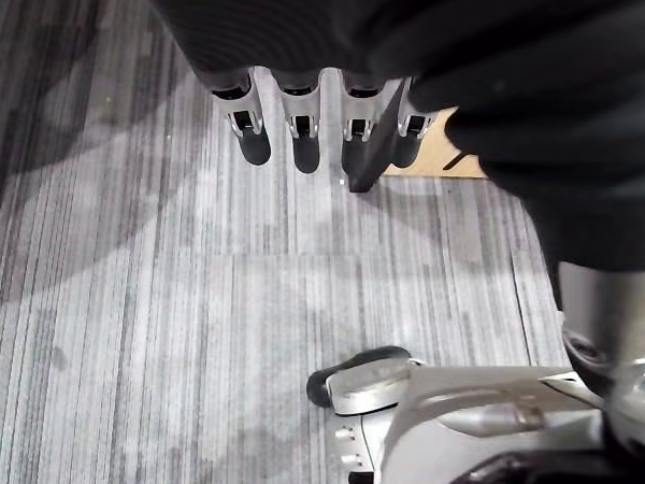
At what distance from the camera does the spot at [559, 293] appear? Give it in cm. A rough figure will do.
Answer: Its depth is about 10 cm.
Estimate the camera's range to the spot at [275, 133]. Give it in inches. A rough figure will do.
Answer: Depth: 26 in.
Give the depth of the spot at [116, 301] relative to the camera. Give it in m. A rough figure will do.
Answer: That's 0.56 m.
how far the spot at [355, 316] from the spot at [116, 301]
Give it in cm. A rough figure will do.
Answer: About 40 cm.
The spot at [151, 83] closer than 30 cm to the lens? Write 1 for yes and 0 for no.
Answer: 0
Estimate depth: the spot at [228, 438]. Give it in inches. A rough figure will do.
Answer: Its depth is about 21 in.
